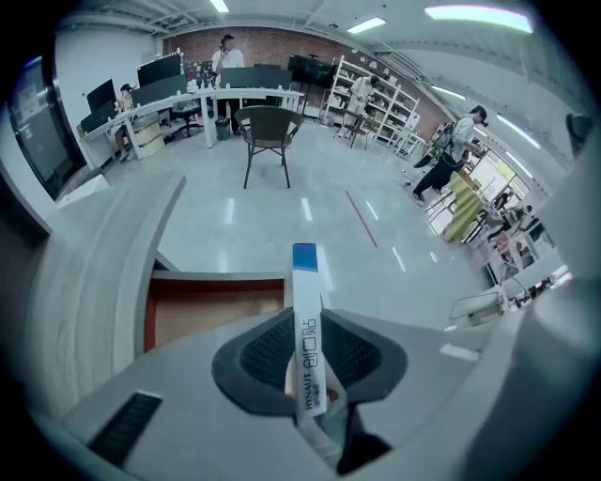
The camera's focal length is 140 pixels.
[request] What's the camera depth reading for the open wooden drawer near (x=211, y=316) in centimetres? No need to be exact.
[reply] 18 cm.
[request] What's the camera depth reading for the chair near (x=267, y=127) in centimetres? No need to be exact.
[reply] 84 cm.
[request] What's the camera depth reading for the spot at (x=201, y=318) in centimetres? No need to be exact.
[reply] 17 cm.
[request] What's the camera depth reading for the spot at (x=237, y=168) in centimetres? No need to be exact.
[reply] 138 cm.
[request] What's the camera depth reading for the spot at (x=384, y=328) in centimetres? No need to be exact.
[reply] 6 cm.
